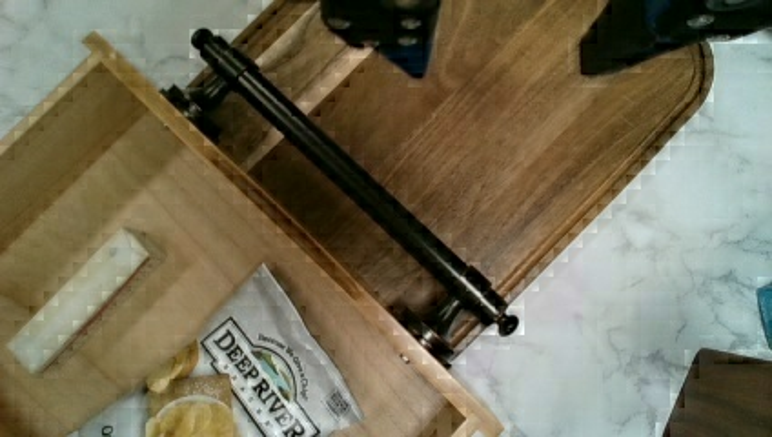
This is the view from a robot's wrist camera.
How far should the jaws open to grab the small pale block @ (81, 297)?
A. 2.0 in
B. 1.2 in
B

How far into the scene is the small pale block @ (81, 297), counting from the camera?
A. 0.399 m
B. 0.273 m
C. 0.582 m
A

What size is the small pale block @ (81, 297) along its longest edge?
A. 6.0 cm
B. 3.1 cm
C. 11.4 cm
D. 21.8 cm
C

